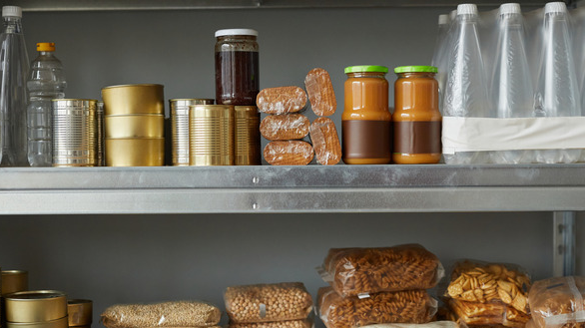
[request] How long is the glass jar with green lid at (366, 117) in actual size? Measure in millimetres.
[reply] The real-world length of the glass jar with green lid at (366, 117) comes to approximately 161 millimetres.
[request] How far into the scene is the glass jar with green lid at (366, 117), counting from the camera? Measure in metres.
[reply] In camera coordinates, the glass jar with green lid at (366, 117) has a depth of 1.848 metres.
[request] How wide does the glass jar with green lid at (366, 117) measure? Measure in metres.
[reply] A gripper closing on the glass jar with green lid at (366, 117) needs an opening of about 0.077 metres.
